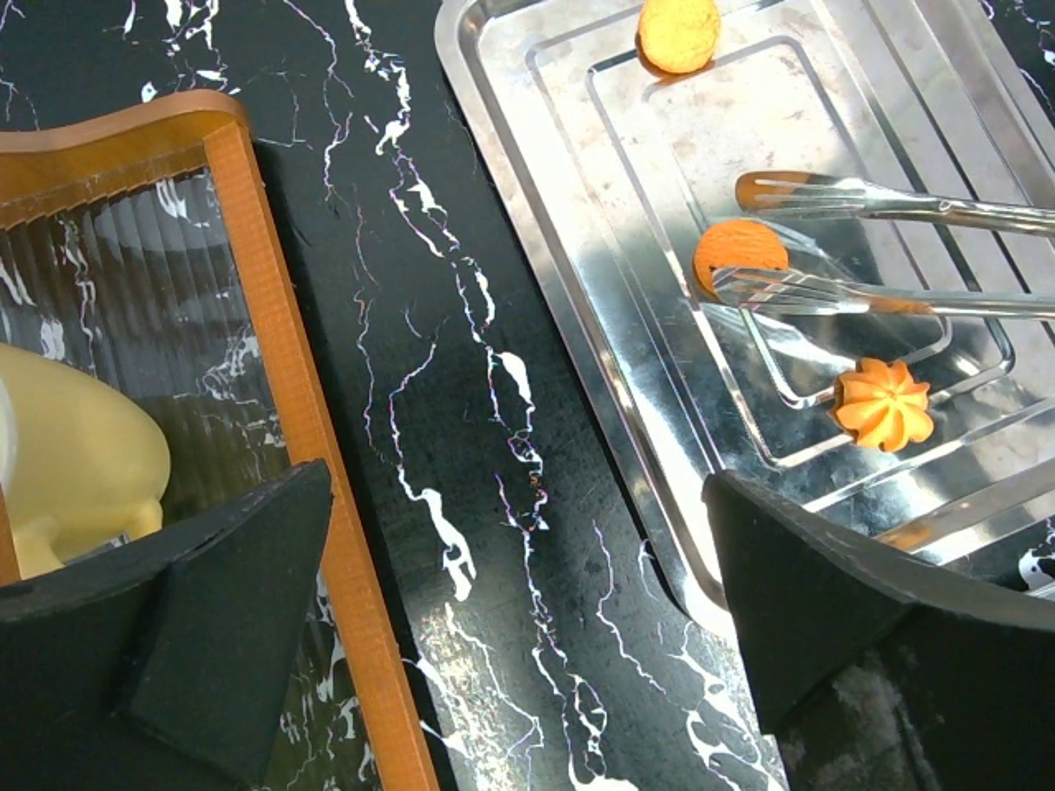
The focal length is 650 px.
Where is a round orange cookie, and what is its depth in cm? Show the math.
Pixel: (734, 243)
Opposite edges: (694, 266), (777, 237)
Size in the image = sqrt((777 - 694)^2 + (266 - 237)^2) = 88 px
Real size ≈ 4.1 cm
Distance from the camera = focal length * real size / size in the image = 650 * 4.1 / 88 = 30.3 cm
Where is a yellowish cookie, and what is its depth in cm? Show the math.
Pixel: (676, 28)
Opposite edges: (640, 37), (717, 37)
Size in the image = 717 - 640 = 77 px
Real size ≈ 3.9 cm
Distance from the camera = focal length * real size / size in the image = 650 * 3.9 / 77 = 32.9 cm
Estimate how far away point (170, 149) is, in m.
0.302
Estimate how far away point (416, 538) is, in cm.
29.3
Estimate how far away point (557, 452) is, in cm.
29.8
